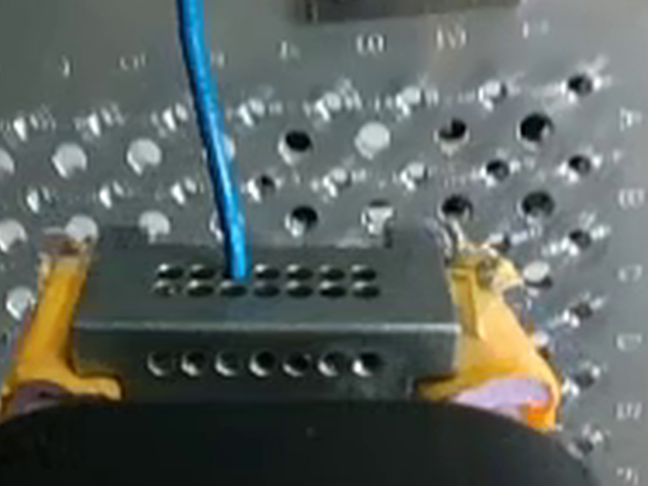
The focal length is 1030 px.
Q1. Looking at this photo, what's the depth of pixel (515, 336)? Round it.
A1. 13 centimetres

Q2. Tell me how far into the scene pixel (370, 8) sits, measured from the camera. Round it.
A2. 25 centimetres

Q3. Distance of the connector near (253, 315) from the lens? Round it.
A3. 12 centimetres

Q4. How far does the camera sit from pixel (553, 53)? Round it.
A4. 25 centimetres

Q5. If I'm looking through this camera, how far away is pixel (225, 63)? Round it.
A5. 26 centimetres

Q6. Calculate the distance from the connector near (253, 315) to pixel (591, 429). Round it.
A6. 19 centimetres

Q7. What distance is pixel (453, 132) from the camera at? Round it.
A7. 27 centimetres

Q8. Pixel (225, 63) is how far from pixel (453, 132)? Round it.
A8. 6 centimetres

